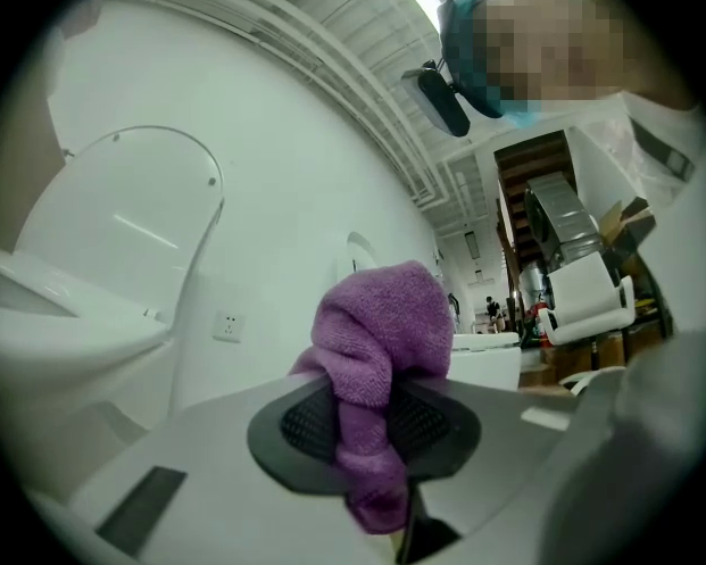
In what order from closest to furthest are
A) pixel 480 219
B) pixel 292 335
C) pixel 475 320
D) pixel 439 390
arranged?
pixel 439 390 < pixel 292 335 < pixel 480 219 < pixel 475 320

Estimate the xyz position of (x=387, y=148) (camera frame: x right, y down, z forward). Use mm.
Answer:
(421, -1654, 1778)

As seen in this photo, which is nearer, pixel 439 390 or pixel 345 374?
pixel 439 390

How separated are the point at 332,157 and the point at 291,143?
1.171 feet

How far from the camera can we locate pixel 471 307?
4.441 m

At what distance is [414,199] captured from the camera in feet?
7.796

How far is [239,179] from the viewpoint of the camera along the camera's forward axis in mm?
556

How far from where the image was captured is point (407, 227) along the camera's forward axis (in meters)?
1.858

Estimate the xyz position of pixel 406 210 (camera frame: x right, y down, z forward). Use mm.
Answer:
(668, -897, 2005)

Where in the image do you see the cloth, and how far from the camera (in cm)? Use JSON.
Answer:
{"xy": [381, 327], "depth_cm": 8.3}

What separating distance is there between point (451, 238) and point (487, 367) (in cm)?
365.3

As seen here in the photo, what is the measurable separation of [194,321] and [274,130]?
3.394 feet

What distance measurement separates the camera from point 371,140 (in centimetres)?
180.7

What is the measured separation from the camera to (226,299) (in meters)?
0.461

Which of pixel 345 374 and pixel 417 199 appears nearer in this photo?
pixel 345 374

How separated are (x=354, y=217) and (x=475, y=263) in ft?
14.301

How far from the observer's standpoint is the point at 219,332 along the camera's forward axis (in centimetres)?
42.3

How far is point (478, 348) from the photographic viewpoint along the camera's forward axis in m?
0.336
